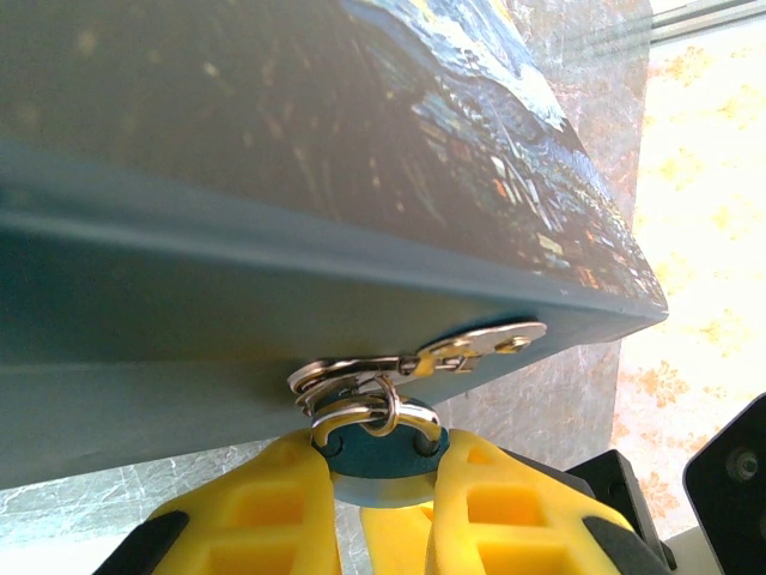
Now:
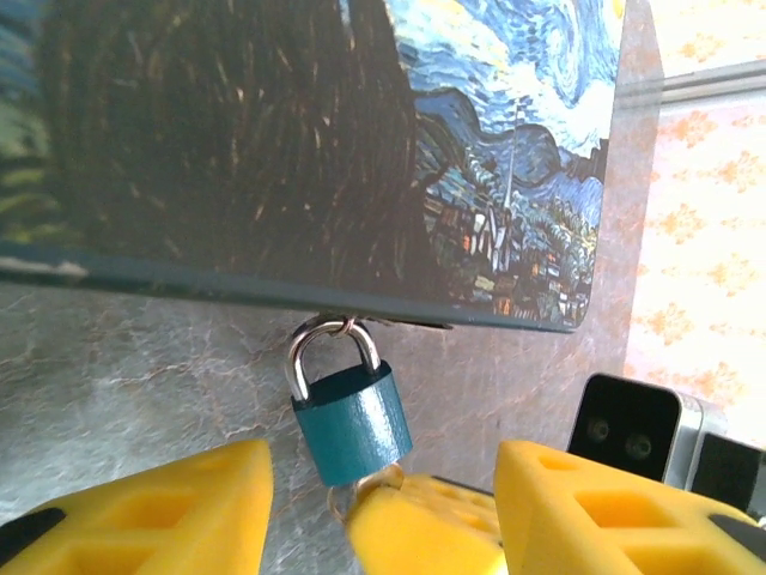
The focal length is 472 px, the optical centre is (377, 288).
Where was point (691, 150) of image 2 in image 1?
[687, 89]
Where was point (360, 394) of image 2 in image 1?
moved
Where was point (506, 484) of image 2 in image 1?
moved
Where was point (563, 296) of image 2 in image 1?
moved
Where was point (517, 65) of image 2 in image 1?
moved
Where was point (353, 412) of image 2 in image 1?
moved
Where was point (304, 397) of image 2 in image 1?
moved
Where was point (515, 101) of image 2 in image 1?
moved
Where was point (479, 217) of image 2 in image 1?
moved
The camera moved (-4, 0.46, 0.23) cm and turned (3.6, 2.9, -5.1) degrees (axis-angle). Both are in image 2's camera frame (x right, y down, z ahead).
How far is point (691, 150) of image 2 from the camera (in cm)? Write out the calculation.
In image 1: (687, 89)
Lens distortion: small
Without the rotation = (687, 89) rotated by (-3.6, -2.9, 5.1) degrees = (662, 154)
Disparity in x = 662 - 691 = -29 px
Pixels from centre = 662 - 377 = 285 px
Depth = (focal length * move right - pixels from centre * move ahead) / disparity = (472 * (-4) - 285 * 0.23) / (-29) = (-1888 - 65.55) / (-29) = -1953.55 / (-29) = 67.4 cm
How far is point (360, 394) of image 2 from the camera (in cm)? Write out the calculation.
In image 1: it moved, so can't triangulate
Depth ~ 11.0 cm
